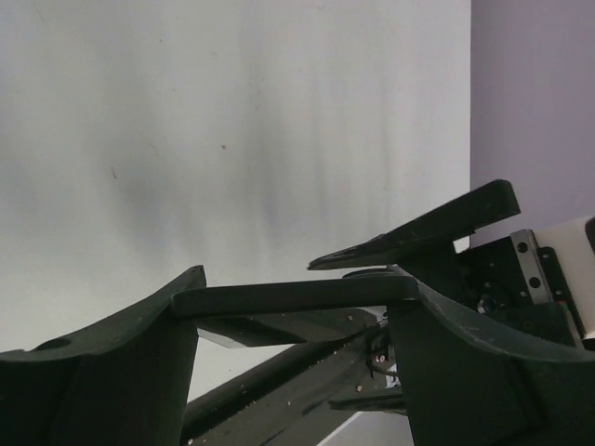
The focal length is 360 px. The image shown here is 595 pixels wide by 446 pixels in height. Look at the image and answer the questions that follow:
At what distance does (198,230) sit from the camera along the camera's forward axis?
356mm

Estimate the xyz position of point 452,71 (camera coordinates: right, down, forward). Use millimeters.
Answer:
(262, -268, 624)

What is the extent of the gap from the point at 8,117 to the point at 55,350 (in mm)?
262

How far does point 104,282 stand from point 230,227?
4.98 inches

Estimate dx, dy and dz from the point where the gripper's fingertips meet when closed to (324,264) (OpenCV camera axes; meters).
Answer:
(0.019, 0.009, 0.104)

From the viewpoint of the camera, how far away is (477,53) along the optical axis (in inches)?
27.97

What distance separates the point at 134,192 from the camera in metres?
0.313

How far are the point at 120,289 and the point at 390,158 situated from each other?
1.311ft

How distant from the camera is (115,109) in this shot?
29.5 centimetres

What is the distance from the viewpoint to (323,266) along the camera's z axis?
0.257 m

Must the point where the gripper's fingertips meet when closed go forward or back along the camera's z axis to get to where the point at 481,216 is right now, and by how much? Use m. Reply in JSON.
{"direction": "forward", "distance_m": 0.061}

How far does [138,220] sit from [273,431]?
0.308 meters

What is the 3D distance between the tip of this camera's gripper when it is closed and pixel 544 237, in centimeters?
15.7

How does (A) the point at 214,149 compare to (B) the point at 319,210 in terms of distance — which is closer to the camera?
(A) the point at 214,149

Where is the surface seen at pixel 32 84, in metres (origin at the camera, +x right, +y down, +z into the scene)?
(-0.193, -0.102, 0.259)

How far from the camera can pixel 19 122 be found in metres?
0.257

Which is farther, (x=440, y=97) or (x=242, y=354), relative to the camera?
(x=440, y=97)

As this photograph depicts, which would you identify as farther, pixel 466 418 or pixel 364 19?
pixel 364 19

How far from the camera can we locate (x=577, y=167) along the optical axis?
635mm

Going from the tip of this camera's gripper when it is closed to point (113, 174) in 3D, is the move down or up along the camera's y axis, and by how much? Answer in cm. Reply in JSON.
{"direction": "up", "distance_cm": 6.1}

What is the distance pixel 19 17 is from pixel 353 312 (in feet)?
1.002

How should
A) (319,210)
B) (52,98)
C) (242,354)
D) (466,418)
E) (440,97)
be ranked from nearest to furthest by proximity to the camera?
(466,418) → (52,98) → (242,354) → (319,210) → (440,97)

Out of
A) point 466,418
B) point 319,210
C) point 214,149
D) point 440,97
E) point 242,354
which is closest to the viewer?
point 466,418

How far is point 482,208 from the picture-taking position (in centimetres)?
21.1

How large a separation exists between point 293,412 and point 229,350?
5.51 inches

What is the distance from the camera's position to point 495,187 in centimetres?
20.9

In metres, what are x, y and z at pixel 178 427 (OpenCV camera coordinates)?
(-0.038, 0.063, 0.113)
